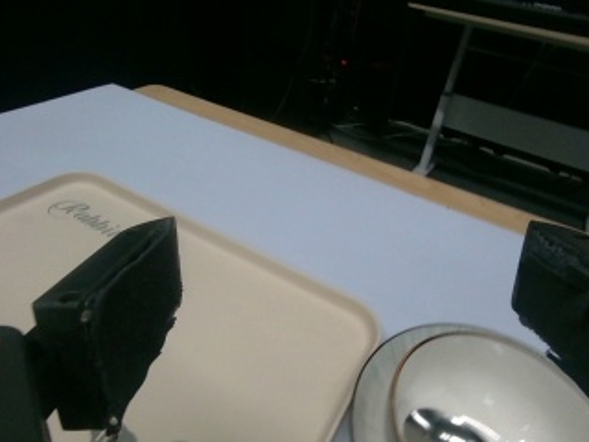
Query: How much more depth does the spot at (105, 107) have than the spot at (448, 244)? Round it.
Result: Approximately 18 centimetres.
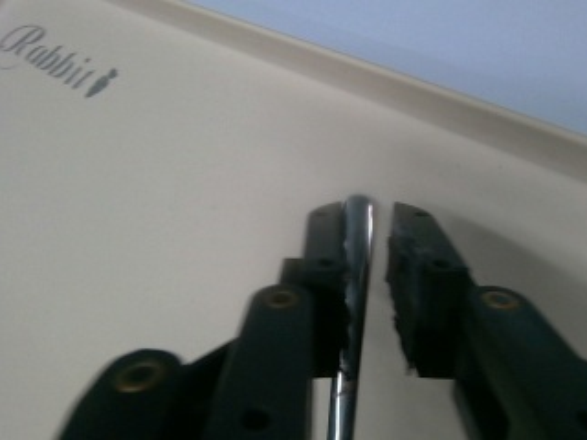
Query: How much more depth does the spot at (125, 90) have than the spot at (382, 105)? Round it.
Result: Approximately 5 centimetres.
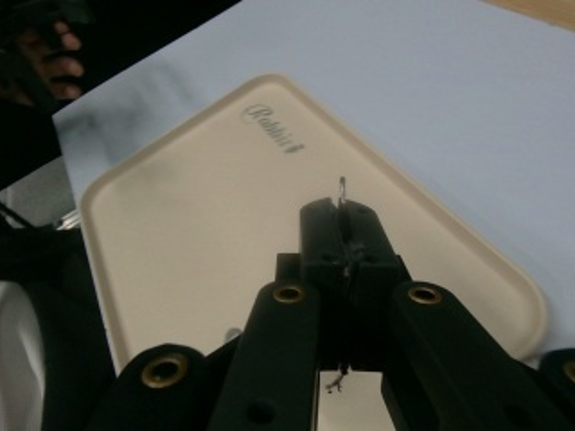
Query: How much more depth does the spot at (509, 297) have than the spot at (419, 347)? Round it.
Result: Approximately 18 centimetres.
